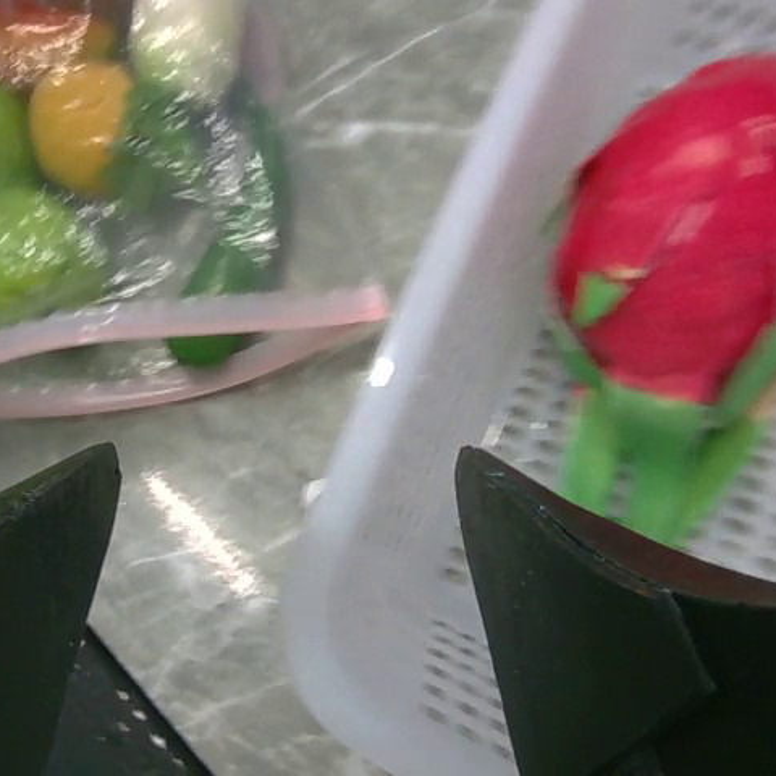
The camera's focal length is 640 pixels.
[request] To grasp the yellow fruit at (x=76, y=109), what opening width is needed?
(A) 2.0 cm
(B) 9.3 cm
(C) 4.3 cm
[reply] (C)
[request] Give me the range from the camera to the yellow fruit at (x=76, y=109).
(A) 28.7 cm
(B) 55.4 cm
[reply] (A)
